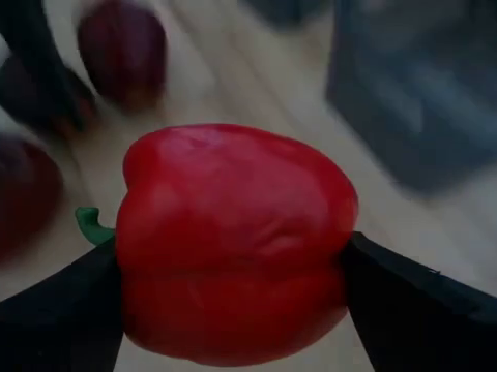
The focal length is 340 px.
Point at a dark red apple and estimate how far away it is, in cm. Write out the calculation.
Location: (122, 39)
Edge pixels: (81, 55), (166, 55)
Span in the image = 166 − 81 = 85 px
Real span ≈ 6.3 cm
Distance = focal length × real span / span in the image = 340 × 6.3 / 85 = 25.2 cm
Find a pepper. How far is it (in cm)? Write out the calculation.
Location: (239, 210)
Edge pixels: (116, 232), (336, 258)
Span in the image = √((336 − 116)² + (258 − 232)²) = 222 px
Real span ≈ 5.8 cm
Distance = focal length × real span / span in the image = 340 × 5.8 / 222 = 8.9 cm
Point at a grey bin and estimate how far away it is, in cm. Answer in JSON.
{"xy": [430, 93], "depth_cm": 26.0}
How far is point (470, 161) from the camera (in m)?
0.234
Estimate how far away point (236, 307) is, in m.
0.081
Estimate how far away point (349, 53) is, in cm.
28.4
